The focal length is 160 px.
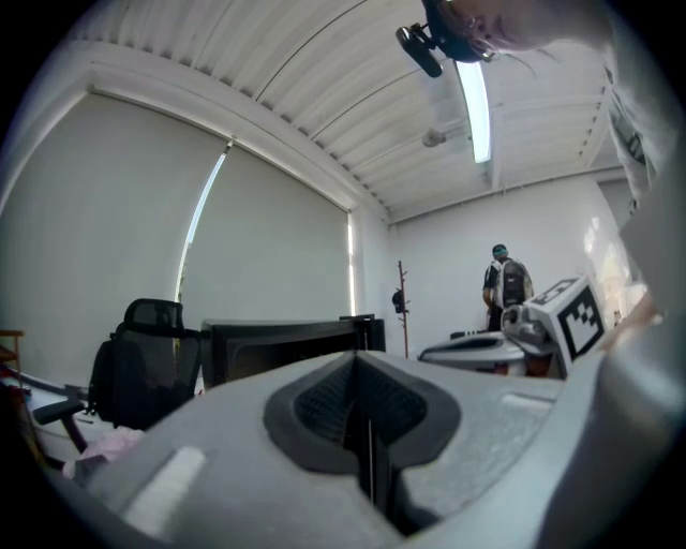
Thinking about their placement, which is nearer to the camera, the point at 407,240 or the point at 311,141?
the point at 311,141

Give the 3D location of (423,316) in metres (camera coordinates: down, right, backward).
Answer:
(0.710, 1.216, -2.406)

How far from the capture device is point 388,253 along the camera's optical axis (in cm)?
267.2

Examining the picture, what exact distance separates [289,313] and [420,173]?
7.809 feet

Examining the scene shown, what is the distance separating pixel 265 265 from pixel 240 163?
0.970 meters

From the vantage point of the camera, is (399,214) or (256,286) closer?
(256,286)

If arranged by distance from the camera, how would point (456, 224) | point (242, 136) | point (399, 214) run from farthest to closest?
point (399, 214), point (456, 224), point (242, 136)

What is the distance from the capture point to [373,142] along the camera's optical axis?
1.514 meters

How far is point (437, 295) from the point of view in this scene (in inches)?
91.89

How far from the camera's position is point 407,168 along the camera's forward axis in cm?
187.0

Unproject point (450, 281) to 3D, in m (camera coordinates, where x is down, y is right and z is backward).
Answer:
(0.136, 1.580, -2.245)

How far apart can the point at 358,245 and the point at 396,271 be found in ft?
3.299

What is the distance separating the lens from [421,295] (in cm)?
247.8

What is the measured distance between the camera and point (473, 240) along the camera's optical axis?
2.094m

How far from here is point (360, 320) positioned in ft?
1.496

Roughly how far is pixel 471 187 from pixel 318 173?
230.8cm

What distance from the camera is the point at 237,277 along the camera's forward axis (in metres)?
1.054

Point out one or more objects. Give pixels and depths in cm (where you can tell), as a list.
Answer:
- fridge (282, 341): 26.9 cm
- person (504, 284)
